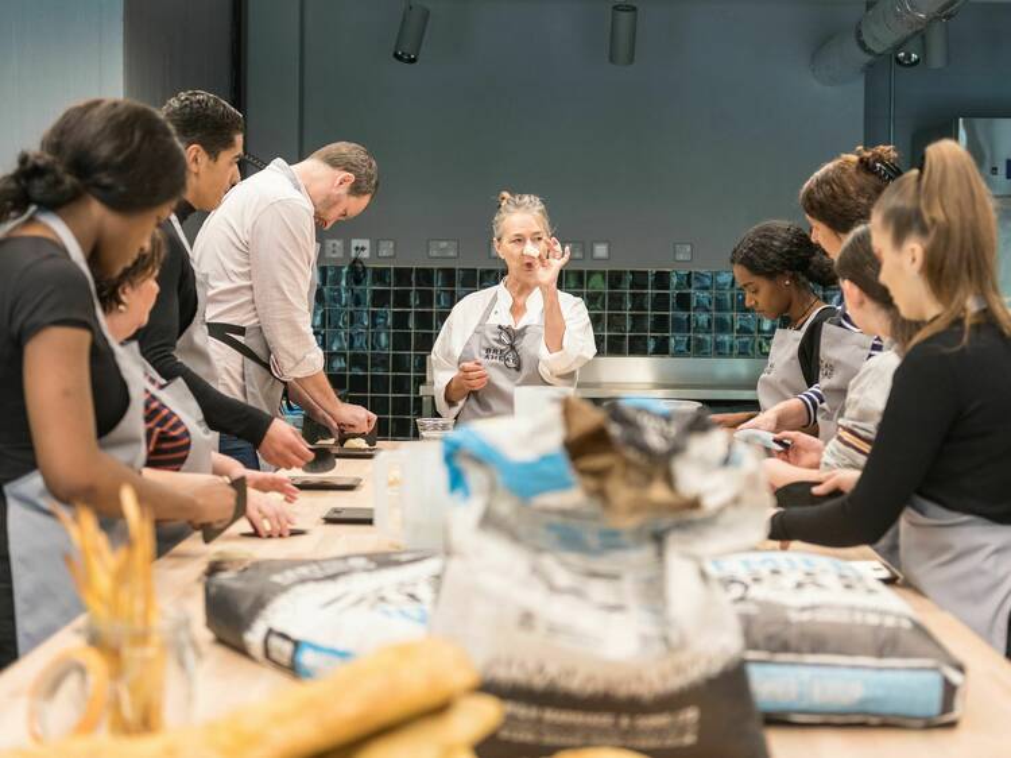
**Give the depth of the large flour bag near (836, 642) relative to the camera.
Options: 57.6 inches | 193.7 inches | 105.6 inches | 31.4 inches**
105.6 inches

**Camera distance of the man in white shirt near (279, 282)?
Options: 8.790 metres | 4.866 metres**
4.866 metres

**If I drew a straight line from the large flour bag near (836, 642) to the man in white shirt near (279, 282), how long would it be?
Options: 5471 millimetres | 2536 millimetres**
2536 millimetres

